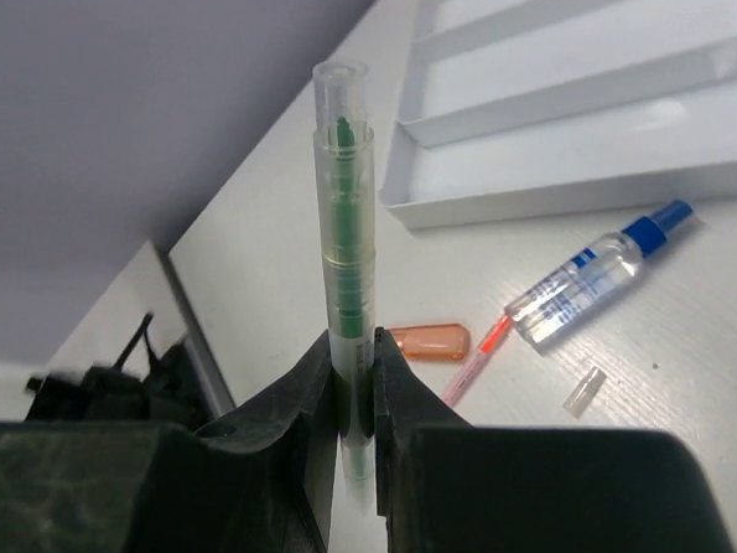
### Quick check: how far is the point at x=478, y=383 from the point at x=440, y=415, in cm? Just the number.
27.3

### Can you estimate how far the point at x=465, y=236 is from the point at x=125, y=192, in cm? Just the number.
44.6

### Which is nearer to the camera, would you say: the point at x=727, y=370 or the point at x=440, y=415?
point at x=440, y=415

